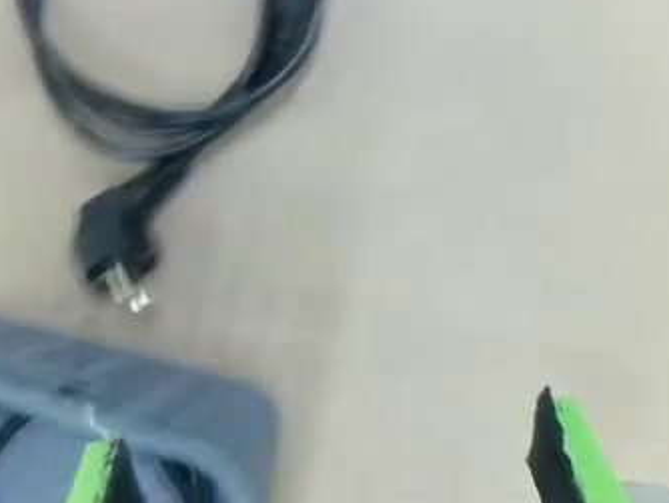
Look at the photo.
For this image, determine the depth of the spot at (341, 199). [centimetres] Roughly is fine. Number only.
33
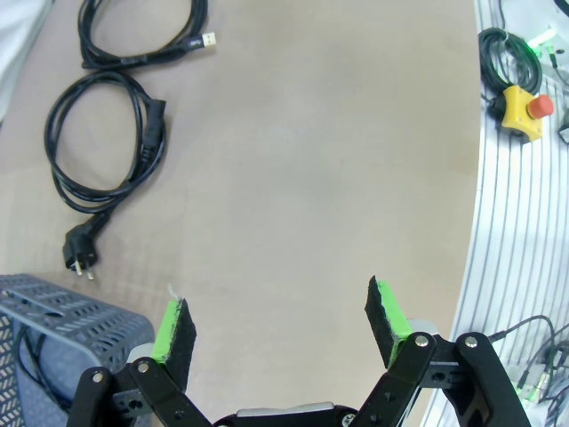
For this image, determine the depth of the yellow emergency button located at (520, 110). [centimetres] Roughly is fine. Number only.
42
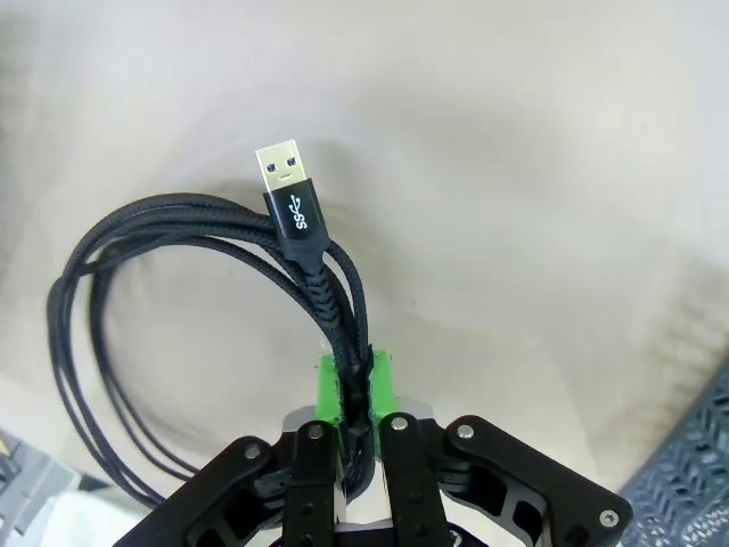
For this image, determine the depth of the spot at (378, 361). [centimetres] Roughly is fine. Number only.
14
